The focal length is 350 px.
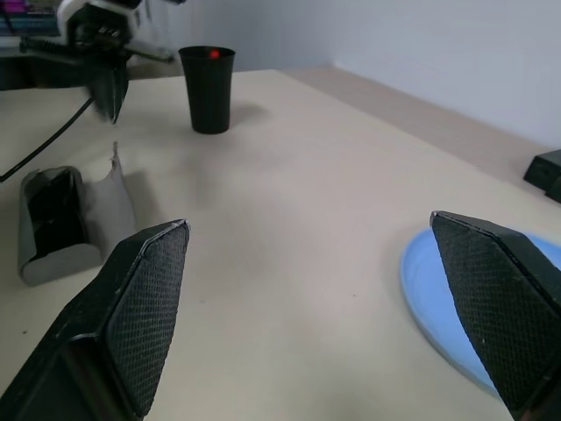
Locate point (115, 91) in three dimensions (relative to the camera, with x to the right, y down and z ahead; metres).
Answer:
(-0.157, -0.114, 0.333)

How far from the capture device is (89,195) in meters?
0.377

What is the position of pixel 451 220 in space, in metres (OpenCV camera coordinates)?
(0.045, 0.003, 0.089)

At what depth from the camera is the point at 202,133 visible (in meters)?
0.535

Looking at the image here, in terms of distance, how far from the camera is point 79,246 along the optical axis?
0.281 metres

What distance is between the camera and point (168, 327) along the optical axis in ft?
0.264

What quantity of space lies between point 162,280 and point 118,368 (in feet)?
0.072

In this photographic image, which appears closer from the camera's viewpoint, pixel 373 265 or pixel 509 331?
pixel 509 331

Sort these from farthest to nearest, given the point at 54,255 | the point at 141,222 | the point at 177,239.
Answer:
the point at 141,222 → the point at 54,255 → the point at 177,239

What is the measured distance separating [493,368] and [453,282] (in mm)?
23

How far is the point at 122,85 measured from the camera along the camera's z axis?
1.118ft

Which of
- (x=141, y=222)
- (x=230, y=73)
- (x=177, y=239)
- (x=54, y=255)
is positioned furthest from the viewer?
(x=230, y=73)

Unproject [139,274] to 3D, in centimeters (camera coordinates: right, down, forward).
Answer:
(-2.7, 1.3, 6.7)

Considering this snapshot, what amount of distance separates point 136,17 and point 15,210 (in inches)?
9.00

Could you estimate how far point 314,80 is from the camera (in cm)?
84.8

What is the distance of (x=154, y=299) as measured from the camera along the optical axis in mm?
73

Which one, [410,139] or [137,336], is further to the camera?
[410,139]

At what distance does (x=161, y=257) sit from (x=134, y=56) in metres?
0.325

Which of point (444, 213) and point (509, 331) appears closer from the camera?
point (509, 331)

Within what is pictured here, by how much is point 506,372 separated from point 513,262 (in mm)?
22

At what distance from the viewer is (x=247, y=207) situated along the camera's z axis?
38.5 cm

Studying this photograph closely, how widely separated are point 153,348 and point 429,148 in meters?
0.569

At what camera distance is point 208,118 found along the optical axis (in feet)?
1.705
